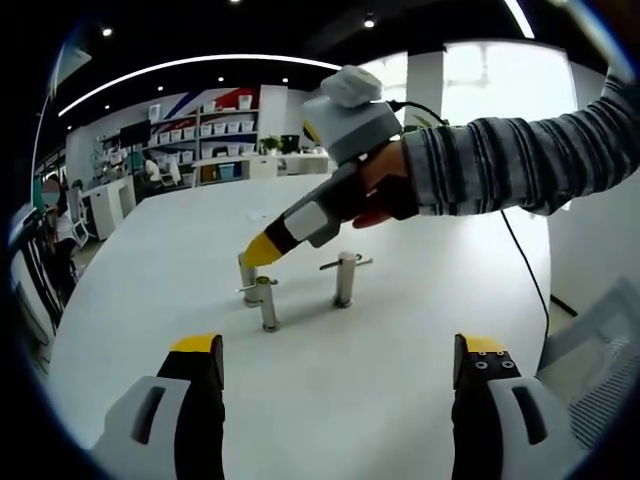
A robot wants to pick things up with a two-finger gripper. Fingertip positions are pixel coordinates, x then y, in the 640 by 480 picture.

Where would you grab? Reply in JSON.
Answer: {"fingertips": [[317, 284], [359, 271]]}

